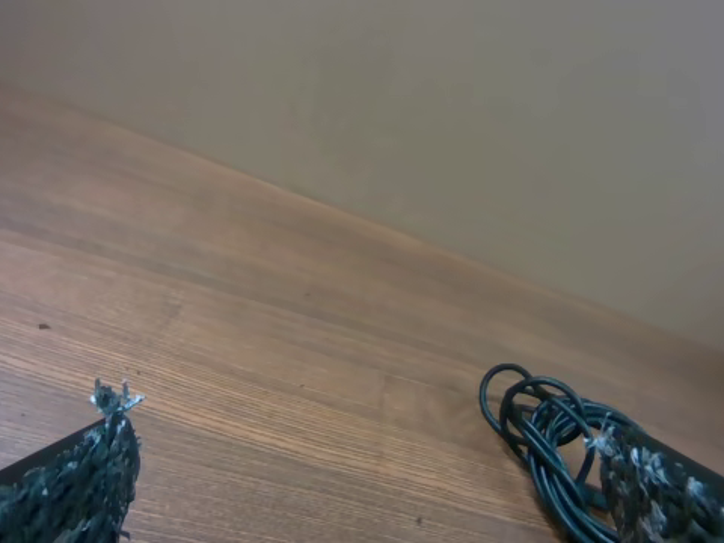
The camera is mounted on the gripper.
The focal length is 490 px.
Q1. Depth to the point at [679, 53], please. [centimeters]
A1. 51.4 centimeters.

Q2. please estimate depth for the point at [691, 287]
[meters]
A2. 0.653 meters.

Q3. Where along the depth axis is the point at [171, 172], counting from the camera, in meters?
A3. 0.534 meters.

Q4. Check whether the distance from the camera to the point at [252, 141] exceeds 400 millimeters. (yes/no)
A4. Yes.

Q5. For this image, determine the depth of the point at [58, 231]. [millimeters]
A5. 383 millimeters.

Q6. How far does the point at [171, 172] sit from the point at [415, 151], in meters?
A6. 0.277 meters.

